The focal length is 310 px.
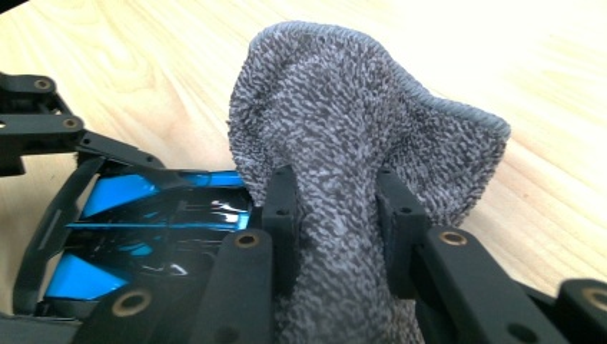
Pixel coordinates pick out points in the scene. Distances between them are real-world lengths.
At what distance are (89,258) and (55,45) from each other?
0.244 metres

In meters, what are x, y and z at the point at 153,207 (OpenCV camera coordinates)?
(-0.062, 0.015, 0.129)

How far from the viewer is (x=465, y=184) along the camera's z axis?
0.100 meters

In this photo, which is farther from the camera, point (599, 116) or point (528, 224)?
point (599, 116)

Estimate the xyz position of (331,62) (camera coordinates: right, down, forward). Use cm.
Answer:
(0.9, -3.4, 9.7)

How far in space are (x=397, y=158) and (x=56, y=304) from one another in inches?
5.32

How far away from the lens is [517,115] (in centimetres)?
15.9

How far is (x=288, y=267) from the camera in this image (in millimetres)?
72

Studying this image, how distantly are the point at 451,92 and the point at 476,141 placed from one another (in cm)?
8.7

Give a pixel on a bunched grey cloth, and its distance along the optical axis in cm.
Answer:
(358, 122), 9.4 cm

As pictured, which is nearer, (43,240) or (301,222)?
(301,222)

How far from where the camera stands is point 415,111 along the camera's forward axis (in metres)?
0.109

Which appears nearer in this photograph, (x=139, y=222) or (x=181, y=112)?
(x=139, y=222)

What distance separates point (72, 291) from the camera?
11.5cm

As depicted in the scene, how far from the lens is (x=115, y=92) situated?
0.725 feet

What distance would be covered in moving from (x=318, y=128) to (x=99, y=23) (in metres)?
0.289

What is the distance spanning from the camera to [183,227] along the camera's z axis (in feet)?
0.373

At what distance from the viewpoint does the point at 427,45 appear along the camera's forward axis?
7.75 inches
